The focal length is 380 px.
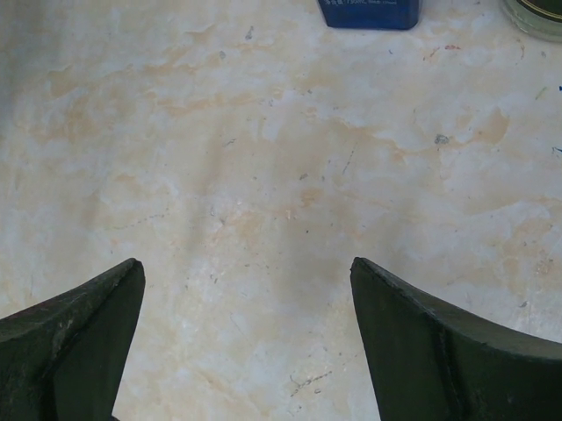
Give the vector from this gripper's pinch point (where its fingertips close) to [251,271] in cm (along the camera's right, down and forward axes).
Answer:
(-0.7, 2.0, 11.3)

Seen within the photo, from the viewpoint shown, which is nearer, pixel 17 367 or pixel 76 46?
pixel 17 367

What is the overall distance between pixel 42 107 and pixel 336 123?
10.96 inches

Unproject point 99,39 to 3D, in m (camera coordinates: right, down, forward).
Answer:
(-0.161, -0.152, 0.326)

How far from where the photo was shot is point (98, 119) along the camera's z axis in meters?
0.318

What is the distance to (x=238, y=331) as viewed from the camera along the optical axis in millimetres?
260

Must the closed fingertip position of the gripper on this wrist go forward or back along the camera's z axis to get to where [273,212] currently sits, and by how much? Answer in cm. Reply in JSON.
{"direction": "forward", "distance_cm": 11.2}

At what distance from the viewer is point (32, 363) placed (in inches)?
2.73

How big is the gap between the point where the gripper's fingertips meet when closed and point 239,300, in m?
0.122

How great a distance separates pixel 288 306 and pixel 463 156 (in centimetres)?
14.0

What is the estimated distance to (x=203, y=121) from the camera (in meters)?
0.284

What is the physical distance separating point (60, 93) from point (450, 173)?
1.089ft

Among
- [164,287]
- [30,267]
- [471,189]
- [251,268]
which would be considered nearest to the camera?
[471,189]

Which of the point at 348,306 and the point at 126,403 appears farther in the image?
the point at 126,403

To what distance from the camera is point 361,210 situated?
9.51 inches

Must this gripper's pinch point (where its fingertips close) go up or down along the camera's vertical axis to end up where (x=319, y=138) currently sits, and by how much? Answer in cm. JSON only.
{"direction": "up", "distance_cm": 7.0}

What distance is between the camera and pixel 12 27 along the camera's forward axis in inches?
14.41

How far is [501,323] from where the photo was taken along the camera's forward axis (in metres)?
0.213

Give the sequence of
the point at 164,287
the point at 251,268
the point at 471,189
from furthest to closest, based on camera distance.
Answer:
the point at 164,287 > the point at 251,268 > the point at 471,189

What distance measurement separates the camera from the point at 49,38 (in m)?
0.347

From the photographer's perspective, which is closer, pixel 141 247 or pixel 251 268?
pixel 251 268

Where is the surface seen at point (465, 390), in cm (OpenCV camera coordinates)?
(3.5, 3.4, 7.3)

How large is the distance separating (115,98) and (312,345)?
25.2cm

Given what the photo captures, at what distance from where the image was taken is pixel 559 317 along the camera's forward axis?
0.205m

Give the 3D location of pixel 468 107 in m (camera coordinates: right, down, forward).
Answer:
(0.109, -0.060, 0.228)

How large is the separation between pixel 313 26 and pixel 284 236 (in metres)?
0.146
